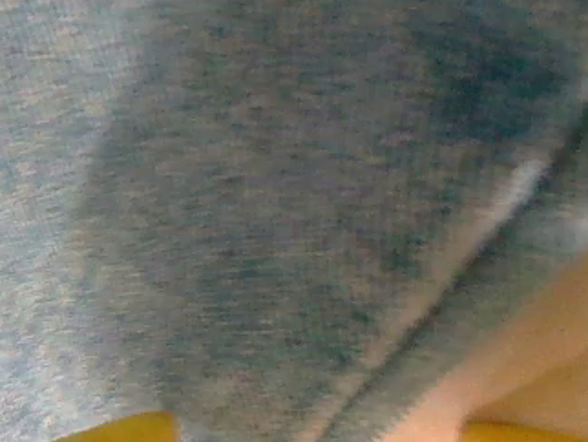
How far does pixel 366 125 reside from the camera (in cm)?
6.8

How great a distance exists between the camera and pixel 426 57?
0.204 ft

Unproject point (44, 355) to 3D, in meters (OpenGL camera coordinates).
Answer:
(-0.037, -0.020, -0.109)

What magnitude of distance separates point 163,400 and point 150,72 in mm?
50

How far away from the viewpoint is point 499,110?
0.062m

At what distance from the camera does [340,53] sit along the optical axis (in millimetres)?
64

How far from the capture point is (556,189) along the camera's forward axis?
0.063m

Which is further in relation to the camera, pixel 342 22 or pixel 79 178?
pixel 79 178

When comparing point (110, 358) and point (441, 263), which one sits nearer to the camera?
point (441, 263)

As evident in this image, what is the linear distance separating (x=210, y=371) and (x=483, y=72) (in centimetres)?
5.3

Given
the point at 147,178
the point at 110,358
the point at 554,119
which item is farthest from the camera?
the point at 110,358

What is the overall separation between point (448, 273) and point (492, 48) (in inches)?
0.94

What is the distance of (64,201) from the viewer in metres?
0.088

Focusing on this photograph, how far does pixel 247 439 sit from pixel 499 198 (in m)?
0.052

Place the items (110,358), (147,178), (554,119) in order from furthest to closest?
(110,358) → (147,178) → (554,119)

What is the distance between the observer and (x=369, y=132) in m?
0.068

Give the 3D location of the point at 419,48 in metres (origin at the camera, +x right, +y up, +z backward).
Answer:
(0.011, 0.015, -0.062)

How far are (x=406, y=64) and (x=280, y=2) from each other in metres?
0.013

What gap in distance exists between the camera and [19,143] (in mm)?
84

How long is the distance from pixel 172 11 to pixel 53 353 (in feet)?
0.200

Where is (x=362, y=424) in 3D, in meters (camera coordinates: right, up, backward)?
(0.009, -0.025, -0.091)

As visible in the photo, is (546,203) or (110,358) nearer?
(546,203)

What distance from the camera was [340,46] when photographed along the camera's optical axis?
0.064m
